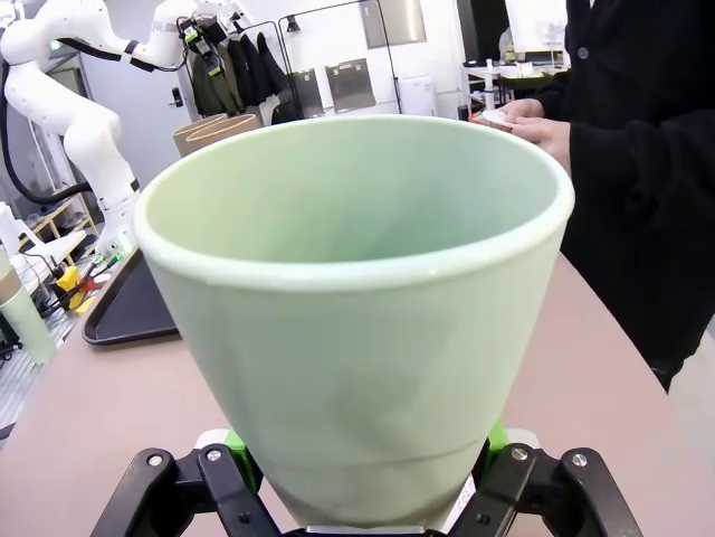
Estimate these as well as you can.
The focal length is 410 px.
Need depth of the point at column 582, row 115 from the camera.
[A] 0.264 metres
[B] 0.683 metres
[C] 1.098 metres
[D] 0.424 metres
[D] 0.424 metres
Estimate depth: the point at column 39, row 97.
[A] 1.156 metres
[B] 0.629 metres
[B] 0.629 metres
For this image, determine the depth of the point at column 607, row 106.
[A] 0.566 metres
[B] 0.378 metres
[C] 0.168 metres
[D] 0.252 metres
[B] 0.378 metres
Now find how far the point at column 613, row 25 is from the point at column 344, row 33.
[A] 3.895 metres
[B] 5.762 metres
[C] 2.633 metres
[A] 3.895 metres
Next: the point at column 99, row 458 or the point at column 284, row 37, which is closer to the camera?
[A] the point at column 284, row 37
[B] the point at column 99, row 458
[B] the point at column 99, row 458
